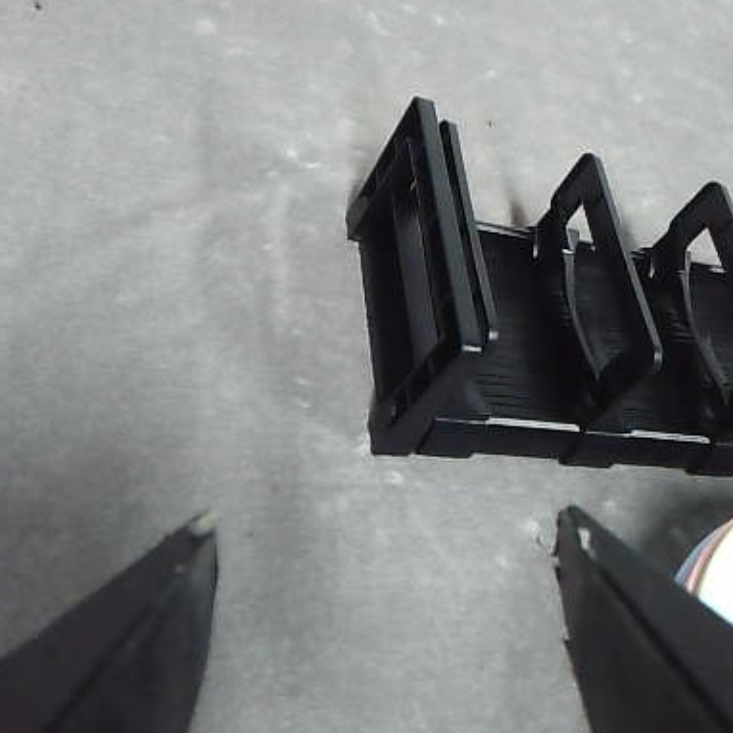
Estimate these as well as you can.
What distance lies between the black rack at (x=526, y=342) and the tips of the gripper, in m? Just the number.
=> 0.289
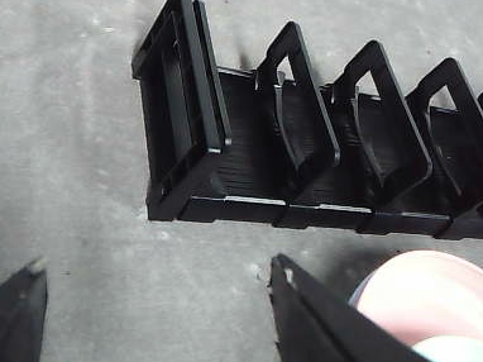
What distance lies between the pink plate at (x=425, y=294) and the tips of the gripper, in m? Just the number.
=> 0.296
